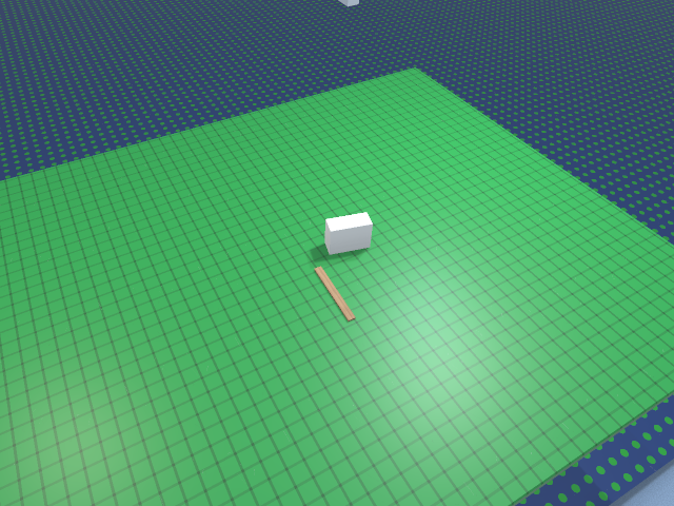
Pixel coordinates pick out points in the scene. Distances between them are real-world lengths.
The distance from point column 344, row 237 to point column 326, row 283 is 0.083m.
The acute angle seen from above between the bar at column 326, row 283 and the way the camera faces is 30 degrees.
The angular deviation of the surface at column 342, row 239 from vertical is 0 degrees.
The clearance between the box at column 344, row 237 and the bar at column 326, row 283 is 0.032m.
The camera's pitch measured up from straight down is 43 degrees.
